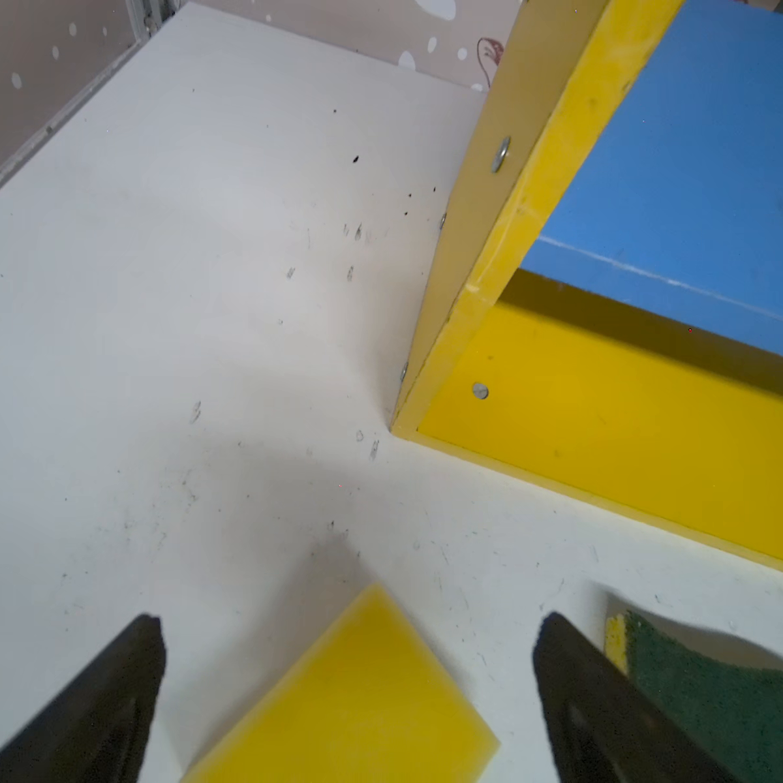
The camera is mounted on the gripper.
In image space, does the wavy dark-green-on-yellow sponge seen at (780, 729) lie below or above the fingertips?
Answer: below
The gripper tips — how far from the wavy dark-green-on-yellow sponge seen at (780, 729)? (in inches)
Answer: 8.7 in
